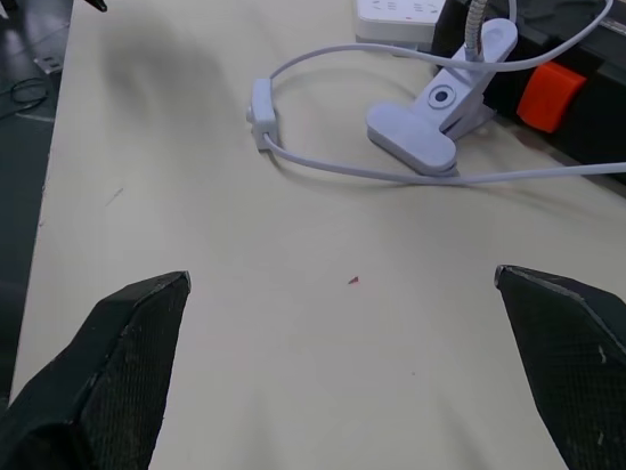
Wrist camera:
At what distance from the camera does the spot at x=453, y=157 appear?
29.2 cm
What's the distance to the spot at x=413, y=364 from the camera position?
21.3 cm
Which is the more faraway one, the spot at x=187, y=45 or the spot at x=292, y=139?
the spot at x=187, y=45
Which is the closer of the two, the spot at x=79, y=103 or the spot at x=149, y=192?
the spot at x=149, y=192
Between the spot at x=149, y=192 and the spot at x=187, y=45, what's the distance?
18.8 cm
The spot at x=413, y=364 to the spot at x=405, y=119, how far?
17.5 cm
